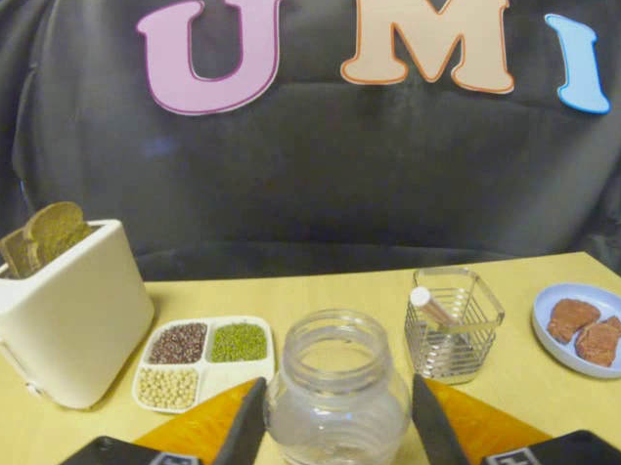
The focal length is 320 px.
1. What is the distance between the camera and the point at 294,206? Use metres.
0.576 m or so.
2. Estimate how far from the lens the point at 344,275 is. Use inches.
I'd say 19.5 in.
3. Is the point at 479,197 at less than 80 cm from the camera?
yes
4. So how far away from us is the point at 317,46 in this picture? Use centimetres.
That's 45.8 cm.
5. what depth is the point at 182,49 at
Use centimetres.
44.7 cm.
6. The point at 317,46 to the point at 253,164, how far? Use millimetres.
approx 264 mm
